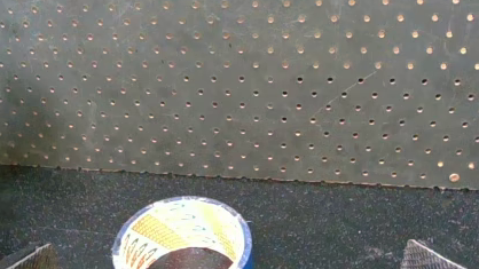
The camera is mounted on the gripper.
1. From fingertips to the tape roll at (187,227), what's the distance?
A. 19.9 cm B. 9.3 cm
A. 19.9 cm
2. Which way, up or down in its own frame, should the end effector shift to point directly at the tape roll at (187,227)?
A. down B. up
A. down
